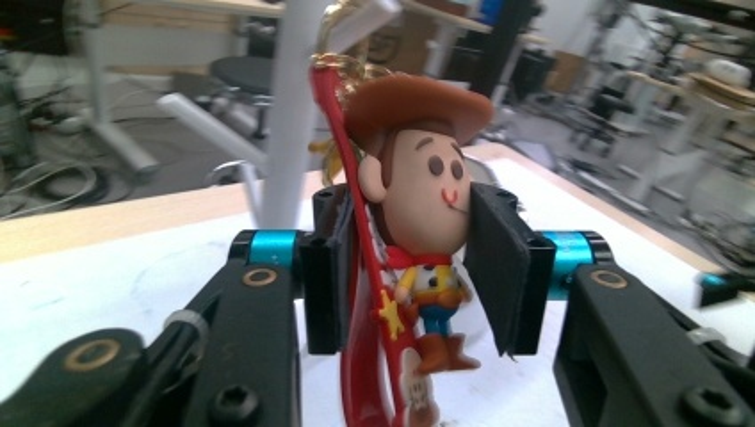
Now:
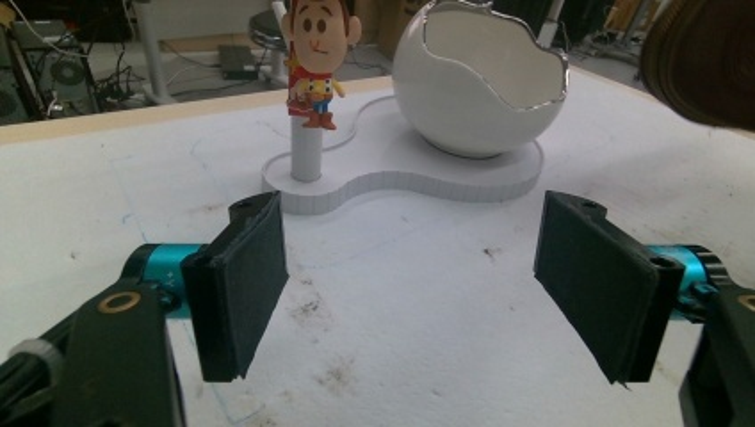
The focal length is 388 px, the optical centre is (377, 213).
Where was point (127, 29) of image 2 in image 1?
[69, 42]
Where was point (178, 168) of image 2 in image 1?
[117, 316]
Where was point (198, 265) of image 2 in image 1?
on the gripper
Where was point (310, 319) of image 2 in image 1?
out of view
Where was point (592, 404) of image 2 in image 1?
out of view
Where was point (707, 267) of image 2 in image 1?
on the gripper
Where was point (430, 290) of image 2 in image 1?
out of view
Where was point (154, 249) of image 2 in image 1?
on the gripper
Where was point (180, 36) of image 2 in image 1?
[131, 64]
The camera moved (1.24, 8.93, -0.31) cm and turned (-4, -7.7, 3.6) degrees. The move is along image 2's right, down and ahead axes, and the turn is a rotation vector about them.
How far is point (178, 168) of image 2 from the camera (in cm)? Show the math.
In image 1: (117, 316)
Lens distortion: small
Without the rotation = (117, 316) rotated by (4, 7.7, -3.6) degrees = (195, 294)
Parallax in y = 294 - 168 = 126 px
Pixels from centre = 294 - 213 = 81 px
Depth = (focal length * move down - pixels from centre * move ahead) / parallax = (388 * 8.93 - 81 * (-0.31)) / 126 = (3464.84 - (-25.11)) / 126 = 3489.95 / 126 = 27.7 cm
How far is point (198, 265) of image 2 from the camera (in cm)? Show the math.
In image 1: it moves with the camera, so can't triangulate
Estimated depth: about 6.9 cm
